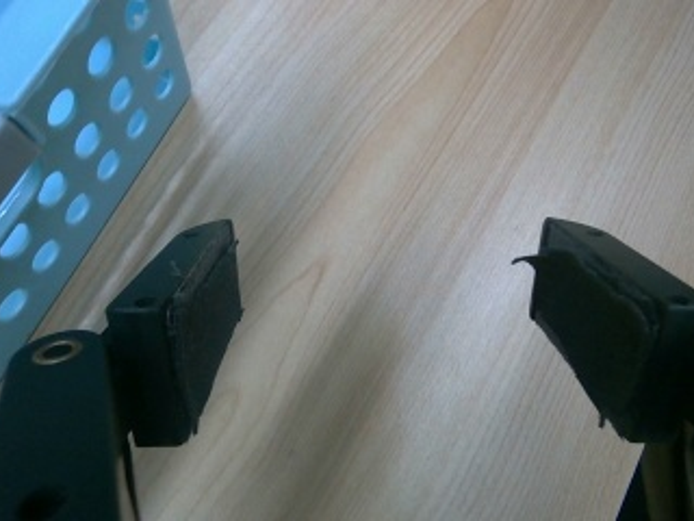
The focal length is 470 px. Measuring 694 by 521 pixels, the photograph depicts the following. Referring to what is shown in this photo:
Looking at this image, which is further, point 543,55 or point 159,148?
point 543,55

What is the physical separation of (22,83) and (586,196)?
0.172 m

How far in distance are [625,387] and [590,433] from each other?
0.094 m

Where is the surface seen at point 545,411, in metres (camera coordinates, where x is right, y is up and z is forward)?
(0.065, -0.049, 0.152)

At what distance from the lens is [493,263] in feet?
0.534

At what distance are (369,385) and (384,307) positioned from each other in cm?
2.5

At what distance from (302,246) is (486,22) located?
0.392 feet

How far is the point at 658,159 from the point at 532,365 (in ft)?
0.325

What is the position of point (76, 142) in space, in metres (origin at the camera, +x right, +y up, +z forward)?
(-0.066, 0.029, 0.114)

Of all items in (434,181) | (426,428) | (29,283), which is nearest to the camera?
(29,283)

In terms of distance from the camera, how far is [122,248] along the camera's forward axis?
150 millimetres

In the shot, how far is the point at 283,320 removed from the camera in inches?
5.92

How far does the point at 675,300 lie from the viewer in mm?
69

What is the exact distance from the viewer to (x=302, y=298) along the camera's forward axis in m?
0.153

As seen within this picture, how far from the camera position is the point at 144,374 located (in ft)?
0.237

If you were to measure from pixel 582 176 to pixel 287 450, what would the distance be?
14.3 centimetres

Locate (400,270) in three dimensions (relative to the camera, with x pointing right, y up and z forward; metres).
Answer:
(0.018, -0.003, 0.158)

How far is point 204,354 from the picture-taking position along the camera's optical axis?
0.082 meters

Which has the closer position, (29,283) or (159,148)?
(29,283)

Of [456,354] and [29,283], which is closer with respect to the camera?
[29,283]

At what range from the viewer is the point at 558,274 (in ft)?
0.306

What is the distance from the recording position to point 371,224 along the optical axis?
0.529 ft

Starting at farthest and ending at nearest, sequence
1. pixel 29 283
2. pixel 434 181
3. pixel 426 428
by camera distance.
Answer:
1. pixel 434 181
2. pixel 426 428
3. pixel 29 283
